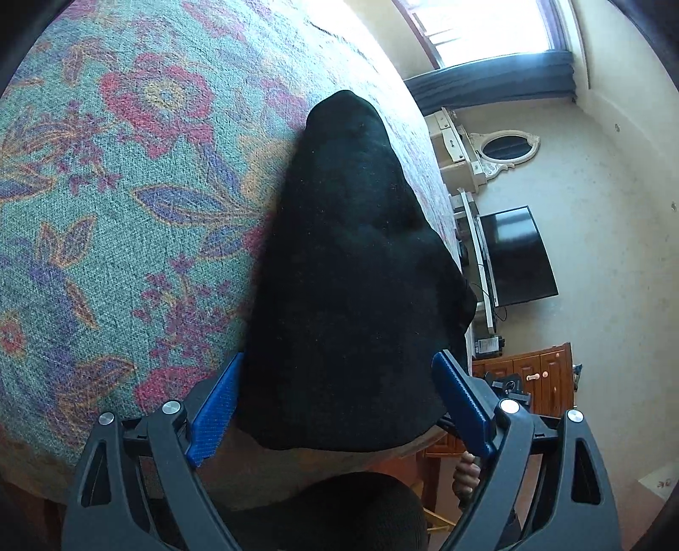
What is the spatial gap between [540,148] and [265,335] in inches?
126.88

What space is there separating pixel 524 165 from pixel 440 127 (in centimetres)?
98.7

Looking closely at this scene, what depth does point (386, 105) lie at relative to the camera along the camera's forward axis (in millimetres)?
514

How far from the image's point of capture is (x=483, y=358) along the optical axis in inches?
62.22

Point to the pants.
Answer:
[352, 271]

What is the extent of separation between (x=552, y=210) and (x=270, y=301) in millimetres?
2633

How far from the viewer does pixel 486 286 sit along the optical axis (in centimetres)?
161.1

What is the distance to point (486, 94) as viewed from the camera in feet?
6.791

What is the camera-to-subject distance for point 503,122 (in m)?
2.209

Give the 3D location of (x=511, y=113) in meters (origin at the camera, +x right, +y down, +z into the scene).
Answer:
(2.106, -2.103, 2.146)

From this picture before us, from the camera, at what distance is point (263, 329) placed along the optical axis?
0.104 m

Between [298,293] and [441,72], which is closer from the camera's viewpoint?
[298,293]

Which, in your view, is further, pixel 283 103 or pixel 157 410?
pixel 283 103

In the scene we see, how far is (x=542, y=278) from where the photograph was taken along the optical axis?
1443 millimetres

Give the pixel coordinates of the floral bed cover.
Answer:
(106, 204)

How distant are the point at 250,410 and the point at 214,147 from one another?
4.77 inches

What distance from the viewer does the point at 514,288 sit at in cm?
155.3

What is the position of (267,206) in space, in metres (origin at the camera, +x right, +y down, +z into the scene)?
(-0.038, -0.042, 0.132)

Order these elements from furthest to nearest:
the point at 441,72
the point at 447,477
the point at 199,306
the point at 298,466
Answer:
the point at 441,72
the point at 447,477
the point at 298,466
the point at 199,306
